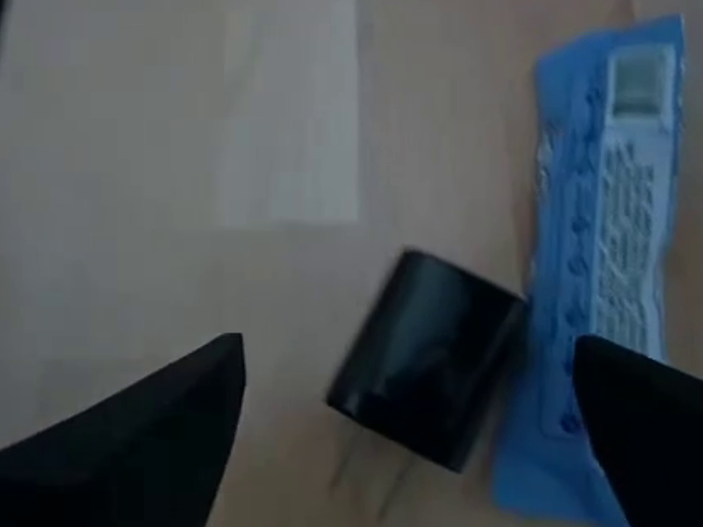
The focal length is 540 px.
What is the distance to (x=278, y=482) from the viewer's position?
0.136m

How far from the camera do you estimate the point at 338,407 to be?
111 millimetres

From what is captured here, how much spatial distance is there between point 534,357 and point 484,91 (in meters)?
0.081

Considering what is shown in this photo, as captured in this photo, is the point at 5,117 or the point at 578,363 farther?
the point at 5,117

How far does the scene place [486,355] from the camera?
0.365 ft

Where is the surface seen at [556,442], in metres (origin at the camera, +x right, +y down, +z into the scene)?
(0.046, 0.041, 0.122)

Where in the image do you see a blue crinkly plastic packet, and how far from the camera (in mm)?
[596,245], 126 mm

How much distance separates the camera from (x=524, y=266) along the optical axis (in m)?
0.146

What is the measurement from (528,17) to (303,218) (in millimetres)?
94

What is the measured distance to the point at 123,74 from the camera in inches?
6.83

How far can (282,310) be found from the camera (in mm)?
148

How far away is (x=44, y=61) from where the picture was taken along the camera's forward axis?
0.583 feet

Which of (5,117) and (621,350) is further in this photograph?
(5,117)

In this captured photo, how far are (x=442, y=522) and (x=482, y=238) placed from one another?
73 millimetres

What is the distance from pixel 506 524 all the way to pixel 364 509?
0.113 feet

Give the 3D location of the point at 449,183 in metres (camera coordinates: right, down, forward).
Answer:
(0.028, -0.023, 0.154)

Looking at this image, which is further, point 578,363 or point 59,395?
point 59,395

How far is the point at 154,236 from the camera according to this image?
157mm
